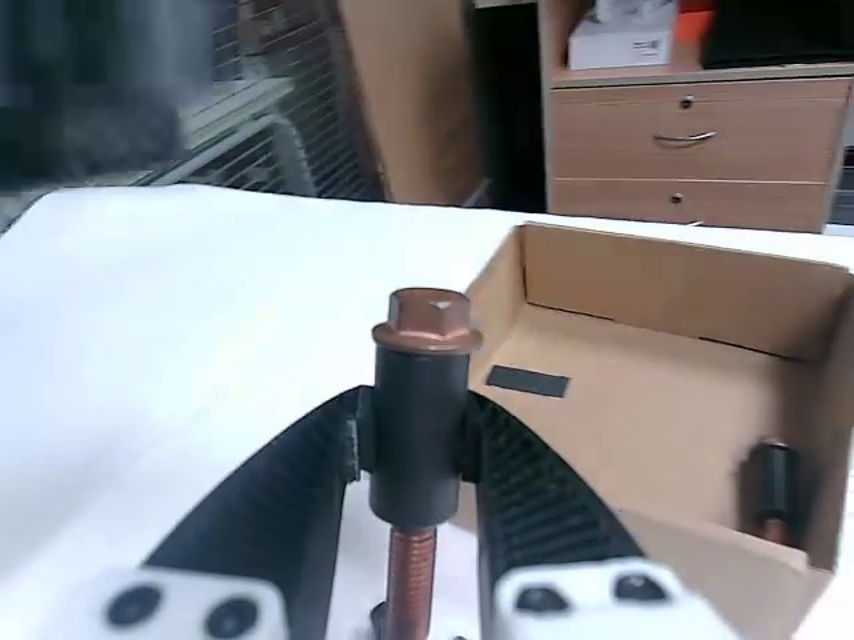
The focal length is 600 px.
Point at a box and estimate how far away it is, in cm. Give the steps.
Pixel: (638, 40)
Edge pixels: (570, 38), (672, 32)
Apparent size = √((672 − 570)² + (38 − 32)²) = 102 px
Actual size ≈ 22.4 cm
Distance = focal length × actual size / apparent size = 600 × 22.4 / 102 = 131.8 cm
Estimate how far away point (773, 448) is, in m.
0.30
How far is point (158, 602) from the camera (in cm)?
7.1
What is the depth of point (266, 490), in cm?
9.7
